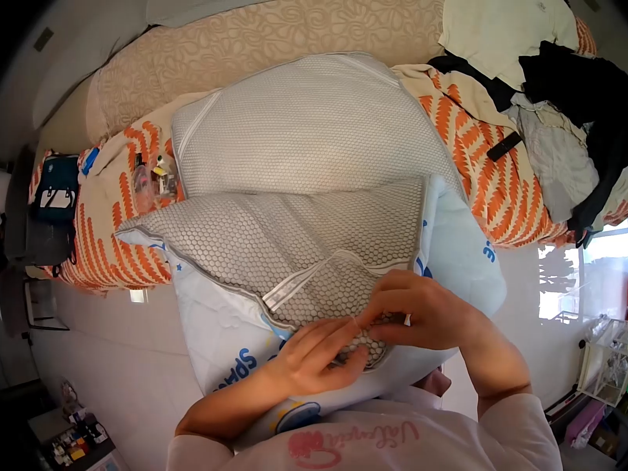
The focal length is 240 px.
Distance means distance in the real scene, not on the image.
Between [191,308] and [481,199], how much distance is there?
74.2 cm

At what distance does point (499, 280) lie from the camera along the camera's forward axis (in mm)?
387

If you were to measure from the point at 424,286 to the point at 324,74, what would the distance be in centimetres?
60.7

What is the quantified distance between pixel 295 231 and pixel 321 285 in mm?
110

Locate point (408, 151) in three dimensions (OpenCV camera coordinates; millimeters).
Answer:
(222, -202, 518)

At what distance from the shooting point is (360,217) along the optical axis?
1.334 feet

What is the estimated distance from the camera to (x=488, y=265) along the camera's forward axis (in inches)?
15.55

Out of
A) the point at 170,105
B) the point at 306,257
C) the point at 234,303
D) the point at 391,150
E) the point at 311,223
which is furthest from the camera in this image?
the point at 170,105

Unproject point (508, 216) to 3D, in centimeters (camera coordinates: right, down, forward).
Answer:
(58.5, -6.2, 55.4)

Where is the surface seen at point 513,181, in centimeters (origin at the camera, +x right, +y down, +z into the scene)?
(61.4, -17.6, 54.2)

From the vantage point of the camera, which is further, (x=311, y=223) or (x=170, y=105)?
(x=170, y=105)

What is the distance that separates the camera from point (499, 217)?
0.564m

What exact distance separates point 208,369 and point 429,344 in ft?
1.238

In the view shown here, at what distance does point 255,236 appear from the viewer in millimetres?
370

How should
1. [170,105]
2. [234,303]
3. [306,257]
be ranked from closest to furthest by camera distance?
[234,303] < [306,257] < [170,105]

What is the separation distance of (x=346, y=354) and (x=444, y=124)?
0.614 meters

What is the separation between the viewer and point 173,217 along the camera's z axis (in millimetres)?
348

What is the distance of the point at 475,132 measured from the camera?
1.739 feet

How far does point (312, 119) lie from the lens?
1.786ft

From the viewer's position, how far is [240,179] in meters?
0.539

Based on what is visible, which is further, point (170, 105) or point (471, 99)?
point (170, 105)

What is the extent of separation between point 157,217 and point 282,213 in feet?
0.745
